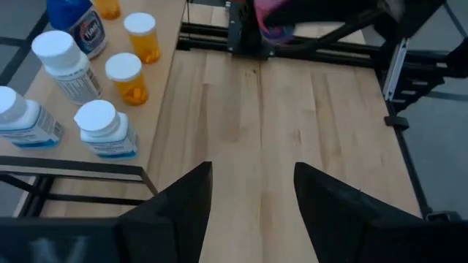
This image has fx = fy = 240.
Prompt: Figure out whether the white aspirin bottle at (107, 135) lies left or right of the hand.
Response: Left

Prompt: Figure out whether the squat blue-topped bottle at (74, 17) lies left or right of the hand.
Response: Left

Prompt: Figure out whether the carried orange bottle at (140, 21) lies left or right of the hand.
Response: Left

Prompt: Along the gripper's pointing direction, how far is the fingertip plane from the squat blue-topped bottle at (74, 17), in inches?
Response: 10.2 inches

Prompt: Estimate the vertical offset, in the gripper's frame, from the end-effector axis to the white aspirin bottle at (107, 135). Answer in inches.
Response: Down 1.3 inches

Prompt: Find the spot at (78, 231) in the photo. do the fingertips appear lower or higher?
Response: Higher

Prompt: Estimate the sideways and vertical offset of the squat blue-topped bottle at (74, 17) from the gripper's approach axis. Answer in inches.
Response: Left 9.2 inches and up 3.8 inches

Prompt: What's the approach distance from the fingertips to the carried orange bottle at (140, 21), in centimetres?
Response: 28.5 centimetres

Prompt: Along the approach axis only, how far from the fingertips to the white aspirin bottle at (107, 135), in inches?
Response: 5.7 inches

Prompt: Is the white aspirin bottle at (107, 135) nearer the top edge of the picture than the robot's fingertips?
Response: Yes

